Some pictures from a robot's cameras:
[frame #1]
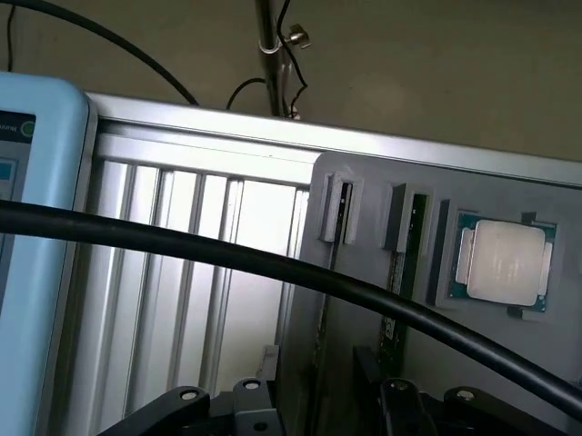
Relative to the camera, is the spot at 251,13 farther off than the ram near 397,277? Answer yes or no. Yes
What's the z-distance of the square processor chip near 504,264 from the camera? Roughly 185mm.
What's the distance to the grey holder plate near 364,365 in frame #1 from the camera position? Looks like 129mm.
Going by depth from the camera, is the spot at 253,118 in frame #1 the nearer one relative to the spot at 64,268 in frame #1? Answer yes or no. No
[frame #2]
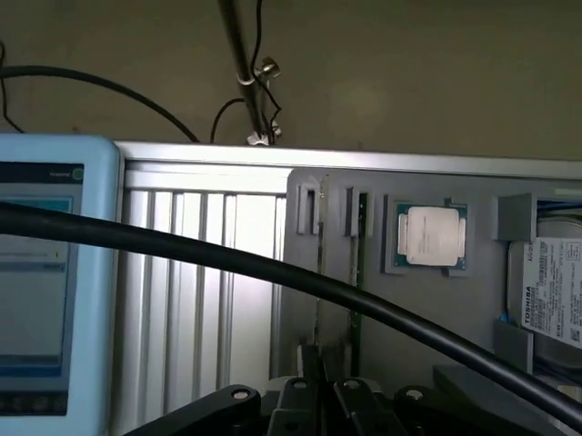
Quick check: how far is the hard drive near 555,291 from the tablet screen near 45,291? ~326mm
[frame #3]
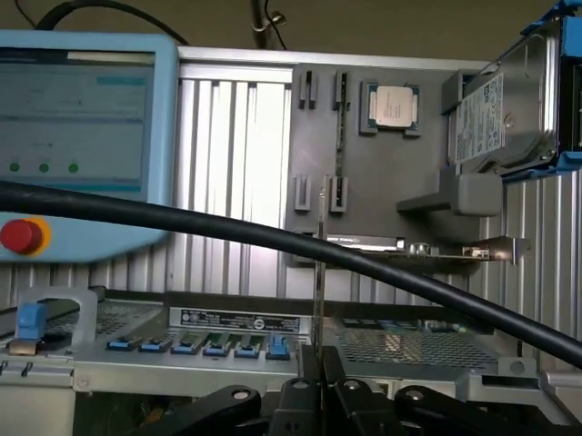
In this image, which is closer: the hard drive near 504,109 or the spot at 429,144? Going with the hard drive near 504,109.
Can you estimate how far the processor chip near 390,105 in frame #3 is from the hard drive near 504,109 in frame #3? My estimate is 115mm.
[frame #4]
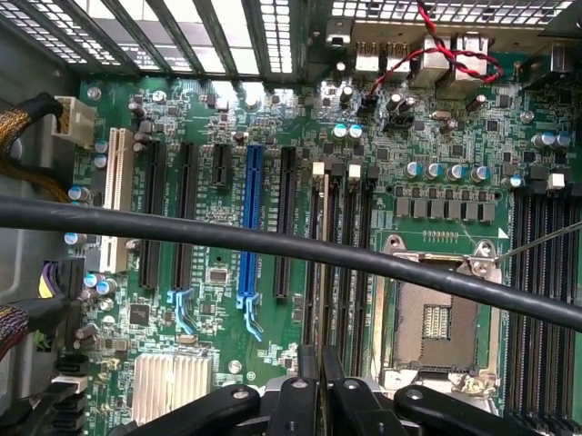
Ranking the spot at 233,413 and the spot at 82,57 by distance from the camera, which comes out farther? The spot at 82,57 is farther.
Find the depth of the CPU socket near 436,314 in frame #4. About 217mm.
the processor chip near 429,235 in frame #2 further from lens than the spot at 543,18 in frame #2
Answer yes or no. No
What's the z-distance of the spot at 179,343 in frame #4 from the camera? Looks like 221mm.
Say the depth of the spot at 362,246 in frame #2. Estimated at 254mm.
